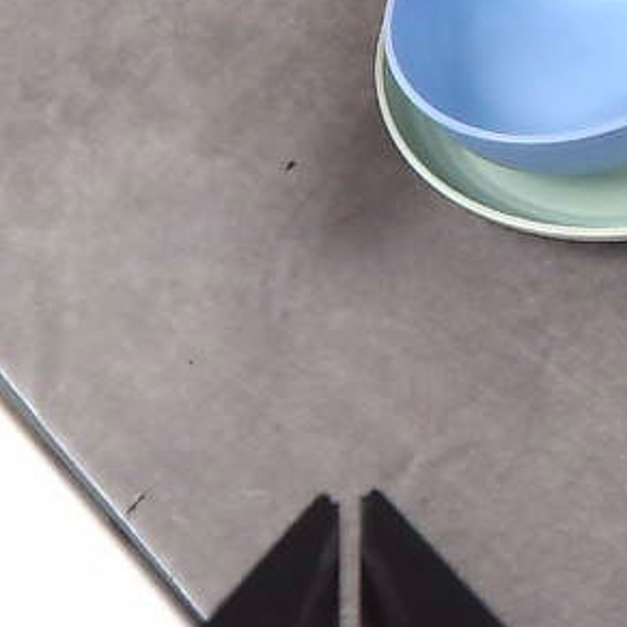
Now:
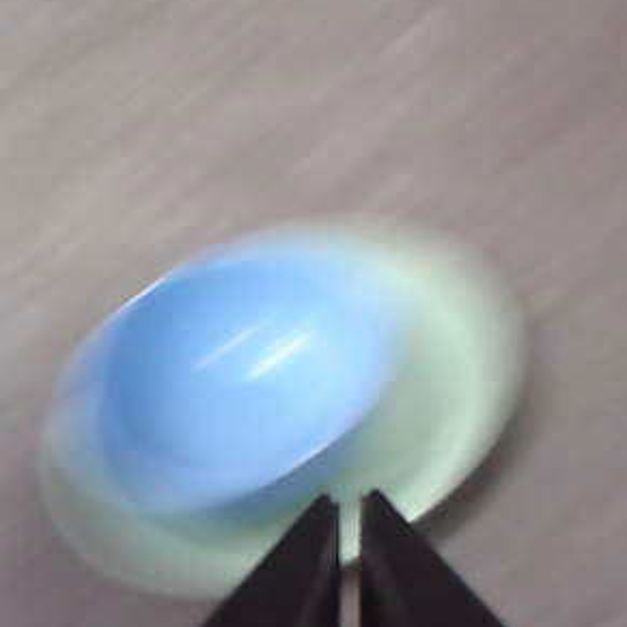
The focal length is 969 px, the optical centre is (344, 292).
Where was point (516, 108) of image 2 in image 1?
out of view
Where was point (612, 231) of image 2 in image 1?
out of view
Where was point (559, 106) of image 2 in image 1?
out of view
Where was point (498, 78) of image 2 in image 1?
out of view
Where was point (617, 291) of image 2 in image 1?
out of view
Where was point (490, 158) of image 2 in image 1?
out of view
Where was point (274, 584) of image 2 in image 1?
on the gripper
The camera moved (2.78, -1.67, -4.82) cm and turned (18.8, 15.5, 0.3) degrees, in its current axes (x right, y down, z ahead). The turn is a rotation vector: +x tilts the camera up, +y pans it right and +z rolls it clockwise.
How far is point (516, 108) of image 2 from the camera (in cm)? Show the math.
In image 1: out of view, so can't triangulate
Depth ≈ 61.9 cm
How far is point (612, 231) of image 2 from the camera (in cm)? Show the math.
In image 1: out of view, so can't triangulate
Depth ≈ 52.6 cm
